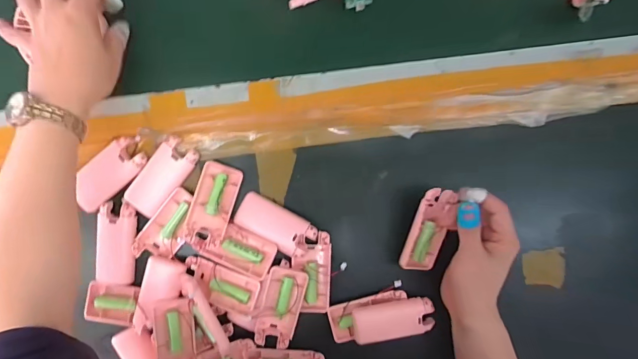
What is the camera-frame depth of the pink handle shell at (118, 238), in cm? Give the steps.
Opposite edges: (111, 201), (108, 284)
True size across the line of sight ≈ 9.6 cm
Size in the image = √((111 - 108)² + (284 - 201)²) = 83 px
Focal length ≈ 370 px
Depth = focal length × true size / size in the image = 370 × 9.6 / 83 = 42.8 cm
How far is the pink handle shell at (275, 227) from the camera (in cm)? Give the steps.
Opposite edges: (244, 196), (316, 240)
True size across the line of sight ≈ 9.8 cm
Size in the image = √((316 - 244)² + (240 - 196)²) = 84 px
Depth = focal length × true size / size in the image = 370 × 9.8 / 84 = 43.2 cm
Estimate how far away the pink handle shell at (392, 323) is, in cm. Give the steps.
Opposite edges: (352, 325), (434, 311)
True size across the line of sight ≈ 9.8 cm
Size in the image = √((434 - 352)² + (325 - 311)²) = 83 px
Depth = focal length × true size / size in the image = 370 × 9.8 / 83 = 43.7 cm
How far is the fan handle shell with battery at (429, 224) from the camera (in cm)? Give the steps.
Opposite edges: (448, 189), (418, 270)
True size across the line of sight ≈ 9.7 cm
Size in the image = √((448 - 418)² + (270 - 189)²) = 86 px
Depth = focal length × true size / size in the image = 370 × 9.7 / 86 = 41.7 cm
